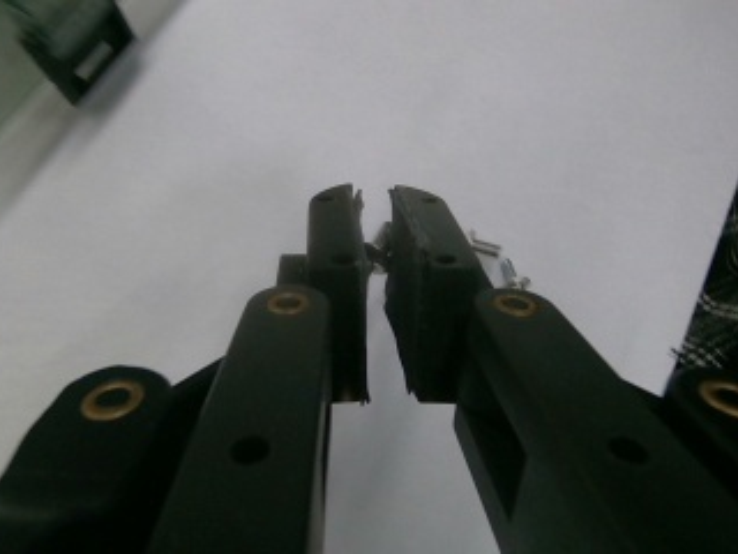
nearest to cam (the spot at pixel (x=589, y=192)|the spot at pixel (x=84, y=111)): spot at pixel (x=84, y=111)
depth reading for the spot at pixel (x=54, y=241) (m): 0.131
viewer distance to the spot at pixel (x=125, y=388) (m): 0.064
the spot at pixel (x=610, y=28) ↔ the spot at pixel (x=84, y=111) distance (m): 0.187
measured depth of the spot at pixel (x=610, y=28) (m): 0.193
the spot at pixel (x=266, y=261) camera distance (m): 0.144
